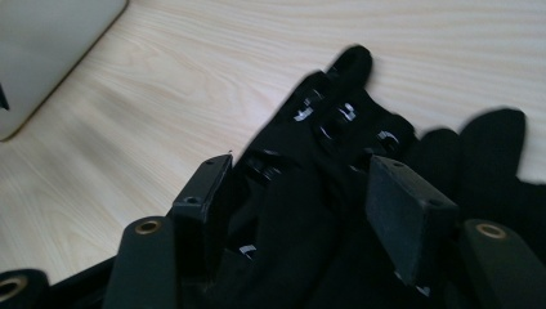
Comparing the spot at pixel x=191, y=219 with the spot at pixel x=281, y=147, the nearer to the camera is the spot at pixel x=191, y=219.
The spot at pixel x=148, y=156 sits 250 millimeters from the camera.
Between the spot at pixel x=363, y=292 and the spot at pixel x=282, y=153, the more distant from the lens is the spot at pixel x=282, y=153.
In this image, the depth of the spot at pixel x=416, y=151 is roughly 157 millimeters.
